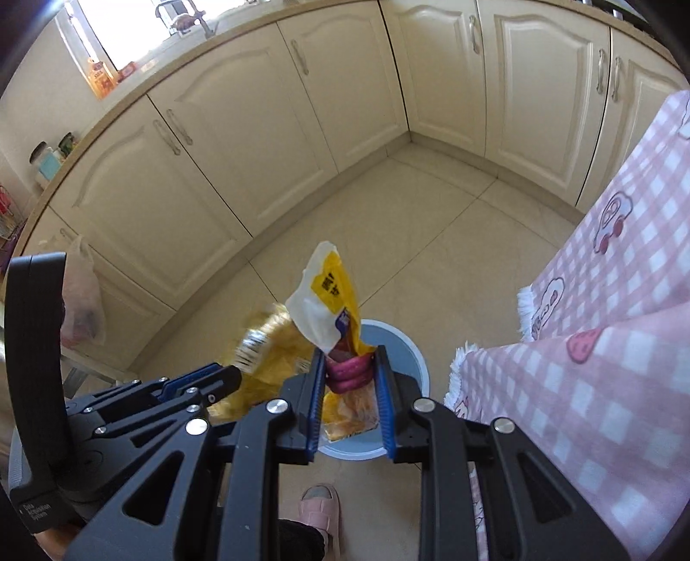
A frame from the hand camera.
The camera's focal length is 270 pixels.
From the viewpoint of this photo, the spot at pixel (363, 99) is 84.4 cm away.
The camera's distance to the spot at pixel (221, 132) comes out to 62.9 cm.
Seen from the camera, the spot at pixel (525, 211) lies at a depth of 78.9 cm.
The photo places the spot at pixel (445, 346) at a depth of 66.0 cm.
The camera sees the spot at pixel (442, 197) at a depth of 92.1 cm.
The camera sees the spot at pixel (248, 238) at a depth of 94.6 cm.
